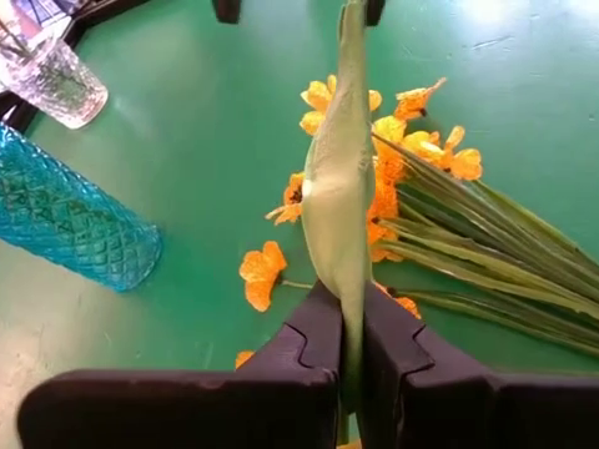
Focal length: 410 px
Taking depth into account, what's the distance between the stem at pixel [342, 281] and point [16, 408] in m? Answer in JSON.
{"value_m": 0.301}
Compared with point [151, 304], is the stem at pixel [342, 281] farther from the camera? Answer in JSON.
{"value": false}
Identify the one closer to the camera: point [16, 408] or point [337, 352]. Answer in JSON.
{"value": "point [337, 352]"}
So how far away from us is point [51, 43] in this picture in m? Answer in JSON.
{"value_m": 0.412}
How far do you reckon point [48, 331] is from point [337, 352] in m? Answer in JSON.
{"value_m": 0.315}
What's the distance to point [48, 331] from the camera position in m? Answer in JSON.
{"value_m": 0.305}
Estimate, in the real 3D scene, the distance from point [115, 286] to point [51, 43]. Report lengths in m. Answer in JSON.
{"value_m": 0.295}
